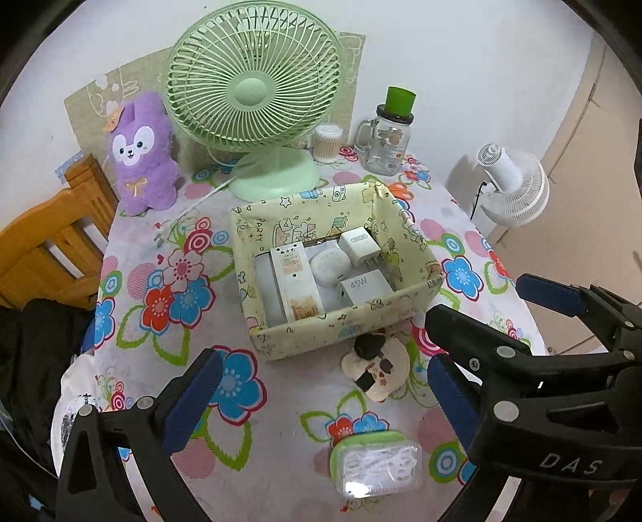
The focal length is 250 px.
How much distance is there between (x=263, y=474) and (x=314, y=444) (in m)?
0.069

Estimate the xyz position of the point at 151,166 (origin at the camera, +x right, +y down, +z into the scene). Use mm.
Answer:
(-291, -193, 308)

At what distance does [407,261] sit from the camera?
0.281 metres

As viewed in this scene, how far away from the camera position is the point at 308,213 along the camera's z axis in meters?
0.294

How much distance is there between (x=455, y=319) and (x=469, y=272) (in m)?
0.336

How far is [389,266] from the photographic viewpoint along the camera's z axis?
1.055ft

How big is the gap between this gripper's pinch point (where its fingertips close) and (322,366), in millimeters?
155

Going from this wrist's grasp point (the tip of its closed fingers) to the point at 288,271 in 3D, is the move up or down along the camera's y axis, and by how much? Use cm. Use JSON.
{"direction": "up", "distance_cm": 4.5}

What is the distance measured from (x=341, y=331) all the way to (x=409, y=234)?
0.440 ft

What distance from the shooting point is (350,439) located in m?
0.226

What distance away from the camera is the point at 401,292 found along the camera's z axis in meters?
0.216

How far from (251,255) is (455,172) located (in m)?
0.818

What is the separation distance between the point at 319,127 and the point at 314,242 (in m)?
0.268

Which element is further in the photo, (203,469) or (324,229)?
(324,229)

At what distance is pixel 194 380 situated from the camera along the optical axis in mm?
83

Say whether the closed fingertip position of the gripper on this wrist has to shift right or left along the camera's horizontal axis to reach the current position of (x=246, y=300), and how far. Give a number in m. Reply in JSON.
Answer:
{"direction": "left", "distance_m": 0.066}

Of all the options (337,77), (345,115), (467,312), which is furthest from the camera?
(345,115)

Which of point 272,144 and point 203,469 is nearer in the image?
point 203,469

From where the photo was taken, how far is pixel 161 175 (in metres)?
0.331

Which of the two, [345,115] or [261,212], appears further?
[345,115]

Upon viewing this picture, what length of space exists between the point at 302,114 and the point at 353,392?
331 millimetres

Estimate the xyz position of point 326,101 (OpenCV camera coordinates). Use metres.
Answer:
(0.004, -0.220, 0.247)

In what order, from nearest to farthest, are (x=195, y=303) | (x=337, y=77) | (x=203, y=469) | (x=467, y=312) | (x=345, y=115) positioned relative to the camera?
(x=203, y=469) → (x=337, y=77) → (x=195, y=303) → (x=467, y=312) → (x=345, y=115)

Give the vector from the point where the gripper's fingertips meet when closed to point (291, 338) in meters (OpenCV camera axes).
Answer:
(-0.028, 0.016, 0.079)

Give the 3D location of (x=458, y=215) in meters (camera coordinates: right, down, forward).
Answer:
(0.277, -0.134, 0.439)

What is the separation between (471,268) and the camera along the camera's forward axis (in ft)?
1.209

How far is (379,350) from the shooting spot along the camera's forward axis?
0.900ft
